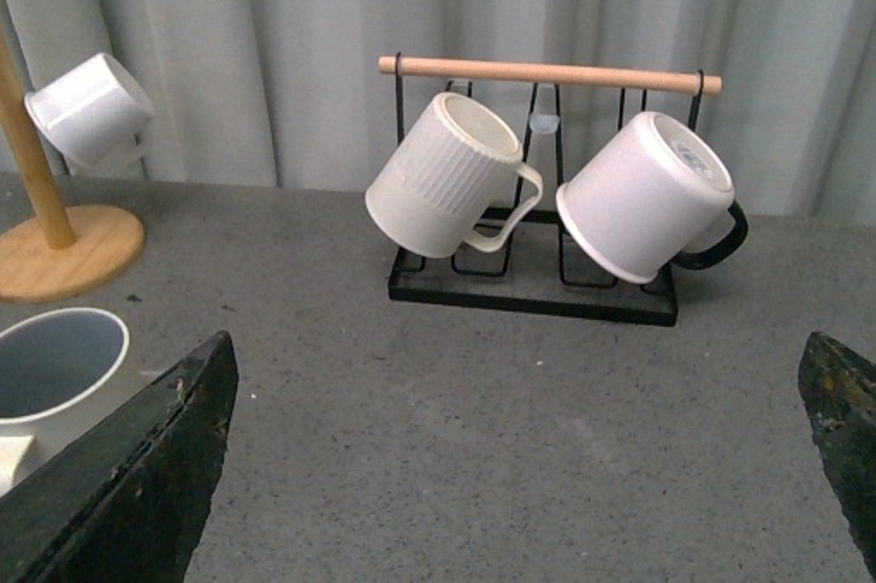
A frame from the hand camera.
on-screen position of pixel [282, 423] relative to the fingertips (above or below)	below
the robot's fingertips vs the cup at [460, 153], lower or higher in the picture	lower
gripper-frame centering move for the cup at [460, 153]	left by 1 millimeter / down by 135 millimeters
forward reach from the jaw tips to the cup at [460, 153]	334 millimeters
